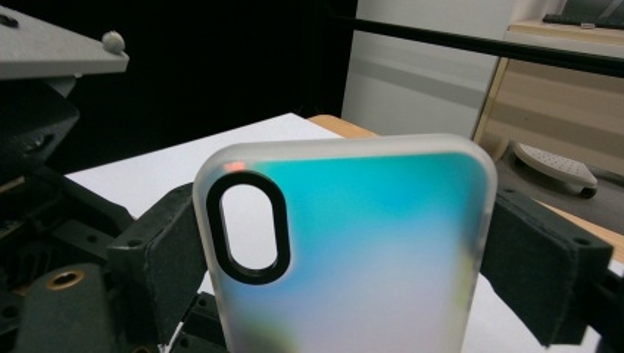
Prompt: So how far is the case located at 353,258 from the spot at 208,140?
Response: 0.466 m

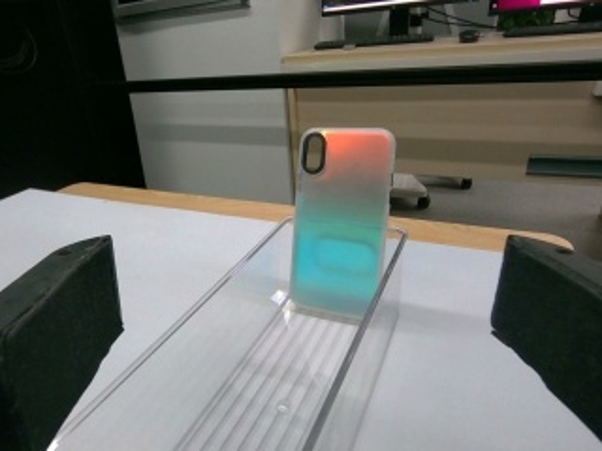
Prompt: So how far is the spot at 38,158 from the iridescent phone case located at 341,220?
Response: 1.526 m

